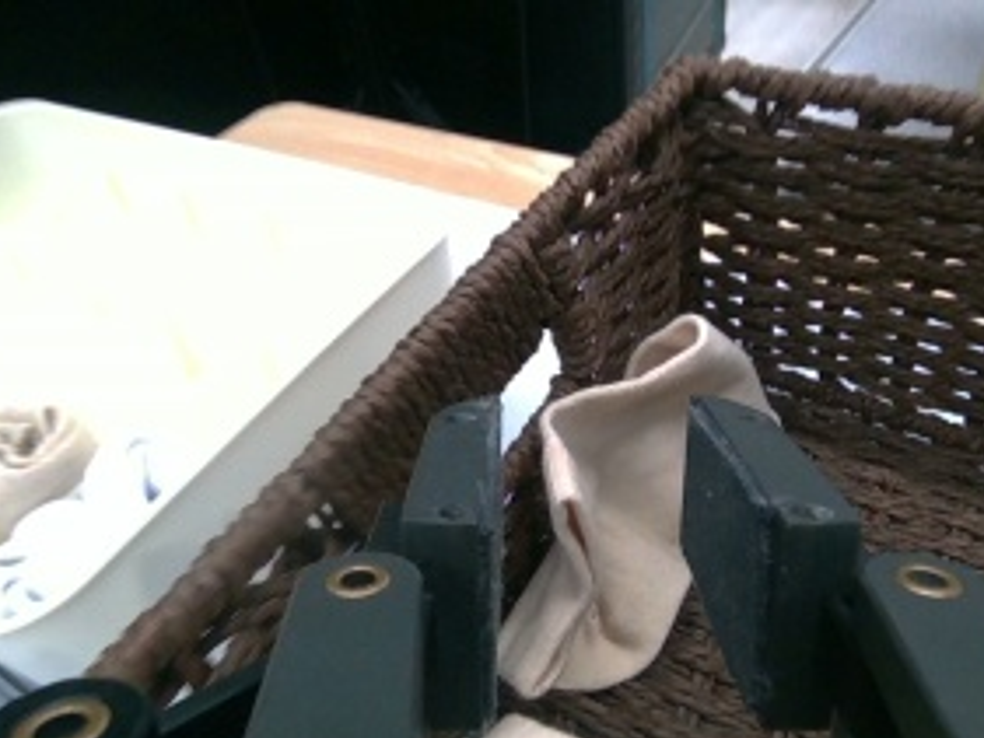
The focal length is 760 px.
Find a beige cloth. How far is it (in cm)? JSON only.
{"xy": [611, 582], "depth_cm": 21.5}
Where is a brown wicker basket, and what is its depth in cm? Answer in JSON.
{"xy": [982, 271], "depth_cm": 21.3}
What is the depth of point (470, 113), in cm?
145.7
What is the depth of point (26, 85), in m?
1.00
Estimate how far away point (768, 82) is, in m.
0.21
